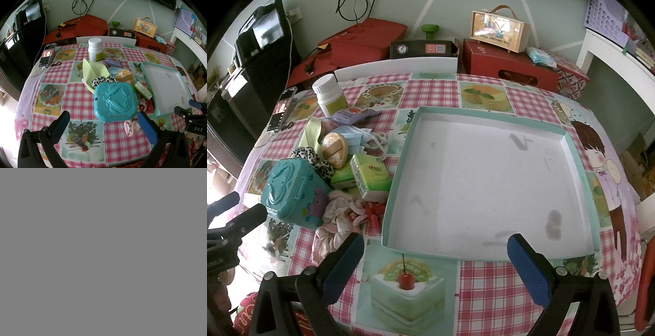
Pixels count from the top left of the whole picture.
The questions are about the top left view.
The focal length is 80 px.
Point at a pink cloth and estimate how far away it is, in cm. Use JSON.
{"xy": [130, 125], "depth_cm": 17.3}
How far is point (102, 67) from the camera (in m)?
0.240
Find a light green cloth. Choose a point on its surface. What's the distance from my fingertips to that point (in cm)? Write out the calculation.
Where the fingertips would meet: pixel (103, 109), depth ~ 13.1 cm
Light green cloth: pixel (93, 71), depth ~ 23.7 cm
Ahead = object depth - fingertip depth = 23.7 - 13.1 = 10.6 cm
Right of the fingertips ~ -3.0 cm
Down from the fingertips ~ -8.8 cm
Straight-line distance = sqrt(ahead**2 + right**2 + down**2) = sqrt(10.6**2 + (-3.0)**2 + (-8.8)**2) = 14.1 cm
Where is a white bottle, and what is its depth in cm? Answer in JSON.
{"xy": [95, 49], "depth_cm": 25.9}
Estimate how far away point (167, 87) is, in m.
0.265
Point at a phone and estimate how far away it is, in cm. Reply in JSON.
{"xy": [47, 55], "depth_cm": 31.1}
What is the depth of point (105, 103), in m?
0.140
